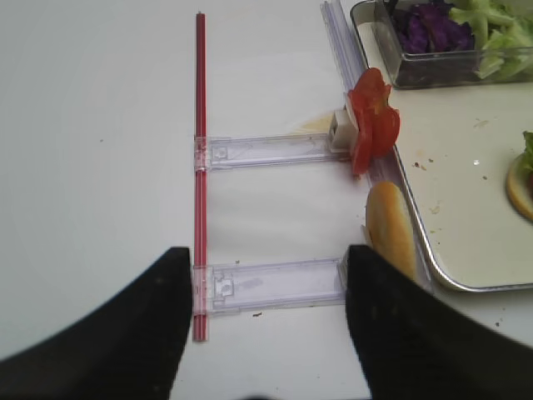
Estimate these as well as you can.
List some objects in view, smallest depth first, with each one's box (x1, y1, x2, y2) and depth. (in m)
- bread bun: [366, 181, 416, 281], 0.261 m
- red rod: [193, 12, 207, 342], 0.317 m
- clear plastic rail: [193, 258, 344, 315], 0.331 m
- red tomato slice: [349, 92, 373, 175], 0.354 m
- red tomato slice: [371, 107, 401, 158], 0.355 m
- bread bun: [506, 155, 533, 221], 0.366 m
- red tomato slice: [353, 68, 391, 113], 0.390 m
- clear plastic rail: [195, 132, 349, 171], 0.404 m
- metal tray: [350, 1, 533, 292], 0.408 m
- clear plastic container: [369, 0, 533, 89], 0.432 m
- purple cabbage: [393, 0, 475, 54], 0.465 m
- green lettuce: [449, 0, 533, 80], 0.465 m
- clear plastic rail: [321, 0, 367, 92], 0.480 m

